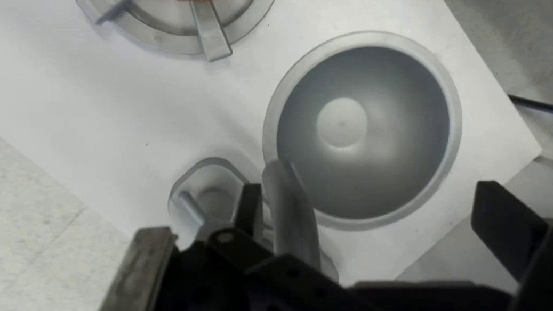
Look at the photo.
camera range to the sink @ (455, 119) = 12.8 inches
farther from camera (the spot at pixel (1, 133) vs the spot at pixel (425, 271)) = the spot at pixel (425, 271)
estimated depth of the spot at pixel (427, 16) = 12.1 inches
